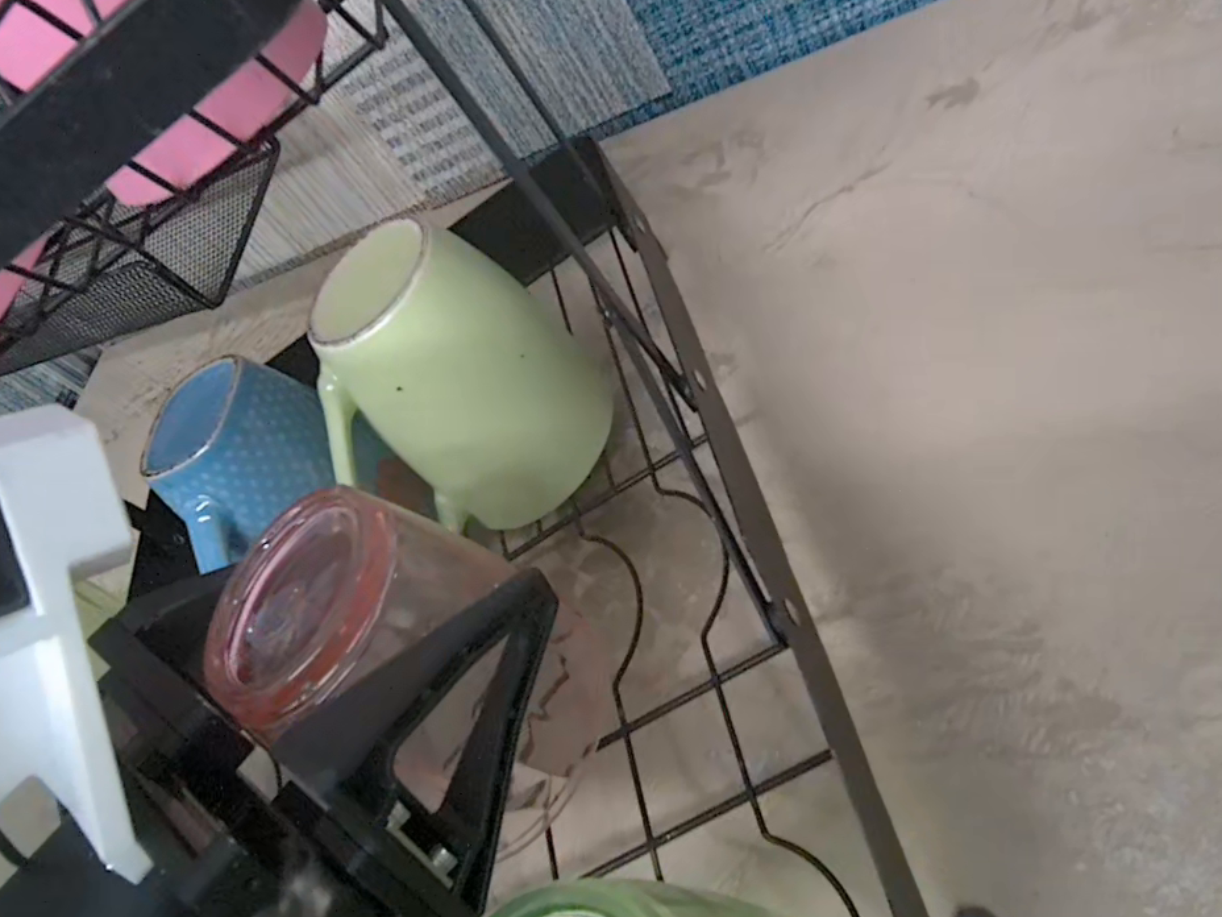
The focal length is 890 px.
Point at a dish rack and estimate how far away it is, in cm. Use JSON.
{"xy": [666, 535], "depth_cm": 34.9}
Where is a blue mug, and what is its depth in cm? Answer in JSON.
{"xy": [236, 448], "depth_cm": 32.8}
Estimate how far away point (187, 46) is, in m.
0.16
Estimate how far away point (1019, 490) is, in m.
0.29
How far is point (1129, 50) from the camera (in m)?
0.36
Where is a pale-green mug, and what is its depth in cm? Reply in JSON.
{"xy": [447, 355], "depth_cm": 31.4}
